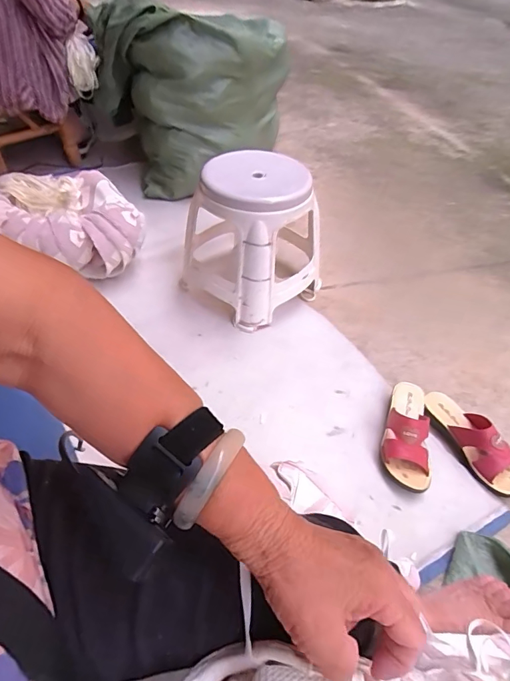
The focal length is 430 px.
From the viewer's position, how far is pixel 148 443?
9.80 inches

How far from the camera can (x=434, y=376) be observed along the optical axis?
0.960 m

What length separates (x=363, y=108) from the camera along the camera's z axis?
7.292 ft

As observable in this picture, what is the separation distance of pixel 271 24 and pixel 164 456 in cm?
164.5

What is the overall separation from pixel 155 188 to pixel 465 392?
3.569ft

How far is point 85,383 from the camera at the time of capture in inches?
9.76

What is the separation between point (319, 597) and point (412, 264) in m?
1.186

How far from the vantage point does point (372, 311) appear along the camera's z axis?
1.086 metres

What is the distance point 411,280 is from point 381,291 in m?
0.118

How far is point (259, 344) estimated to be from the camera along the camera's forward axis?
3.326ft

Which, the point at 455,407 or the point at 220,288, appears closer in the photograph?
the point at 455,407

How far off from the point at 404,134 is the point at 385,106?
33.2cm

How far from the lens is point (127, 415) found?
0.249 m

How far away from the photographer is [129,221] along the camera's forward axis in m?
1.052

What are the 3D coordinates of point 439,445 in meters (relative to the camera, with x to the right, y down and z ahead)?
(0.360, 0.204, 0.842)

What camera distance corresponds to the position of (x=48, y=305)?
248mm

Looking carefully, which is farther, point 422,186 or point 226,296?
point 422,186

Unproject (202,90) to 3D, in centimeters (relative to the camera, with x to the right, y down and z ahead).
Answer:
(-15.0, -70.7, 122.1)

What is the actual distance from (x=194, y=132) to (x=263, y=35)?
45.0 cm

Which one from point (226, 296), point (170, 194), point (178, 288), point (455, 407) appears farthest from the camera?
point (170, 194)

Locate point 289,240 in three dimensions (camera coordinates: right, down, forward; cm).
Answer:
(9.5, -27.6, 119.1)

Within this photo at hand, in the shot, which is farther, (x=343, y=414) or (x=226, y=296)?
(x=226, y=296)

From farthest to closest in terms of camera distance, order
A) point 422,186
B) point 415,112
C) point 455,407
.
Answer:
point 415,112 → point 422,186 → point 455,407
